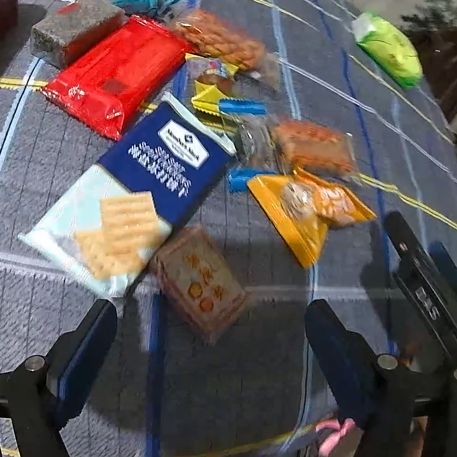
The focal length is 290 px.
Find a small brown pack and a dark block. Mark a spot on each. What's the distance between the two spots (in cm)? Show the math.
Small brown pack: at (199, 283), depth ≈ 13.8 cm
Dark block: at (76, 28), depth ≈ 14.1 cm
Gap in the image plane ≈ 17.5 cm
Depth gap = 14.1 − 13.8 = 0.3 cm
Total distance = √(gap in the image plane² + depth gap²) = √(17.5² + 0.3²) = 17.5 cm
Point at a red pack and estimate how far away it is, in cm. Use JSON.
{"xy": [115, 70], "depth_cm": 15.9}
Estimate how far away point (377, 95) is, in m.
0.334
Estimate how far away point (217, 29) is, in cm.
19.7
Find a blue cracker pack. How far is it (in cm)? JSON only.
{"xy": [138, 193], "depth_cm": 14.2}
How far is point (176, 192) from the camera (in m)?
0.152
